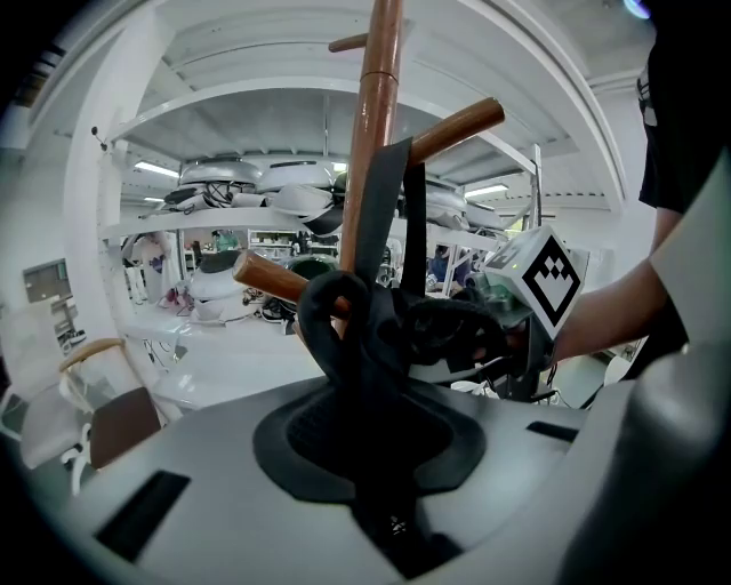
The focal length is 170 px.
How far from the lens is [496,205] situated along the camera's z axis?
11.674 feet

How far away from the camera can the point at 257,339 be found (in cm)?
59.8

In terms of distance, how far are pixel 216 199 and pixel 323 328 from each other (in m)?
0.66

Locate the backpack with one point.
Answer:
(342, 326)

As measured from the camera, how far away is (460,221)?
543 millimetres

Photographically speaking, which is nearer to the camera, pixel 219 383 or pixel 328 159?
pixel 219 383

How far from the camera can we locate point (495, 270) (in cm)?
12.9

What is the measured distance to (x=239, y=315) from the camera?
0.65 m

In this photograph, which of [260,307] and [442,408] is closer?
[442,408]

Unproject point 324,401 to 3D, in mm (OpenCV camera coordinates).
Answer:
(-21, 55, 77)

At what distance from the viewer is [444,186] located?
2.343 ft

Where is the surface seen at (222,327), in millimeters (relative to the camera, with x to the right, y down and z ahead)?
(-638, 155, 617)

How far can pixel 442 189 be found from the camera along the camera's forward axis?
2.291 feet

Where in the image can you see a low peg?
(265, 278)

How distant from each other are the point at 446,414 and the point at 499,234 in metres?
0.94

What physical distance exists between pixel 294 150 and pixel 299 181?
65.8cm

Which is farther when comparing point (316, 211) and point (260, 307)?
point (260, 307)

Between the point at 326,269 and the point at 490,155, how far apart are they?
102.9cm

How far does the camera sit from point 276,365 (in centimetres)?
50.6
